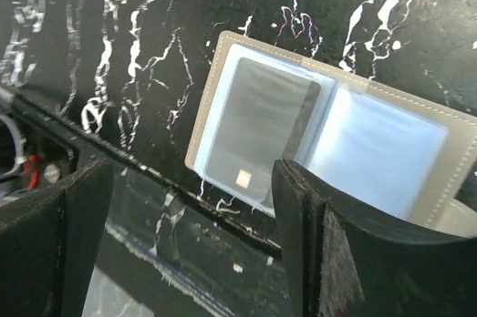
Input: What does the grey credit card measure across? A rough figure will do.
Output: 5 cm
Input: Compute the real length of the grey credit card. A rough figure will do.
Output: 8 cm
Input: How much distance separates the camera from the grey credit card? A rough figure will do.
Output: 22 cm
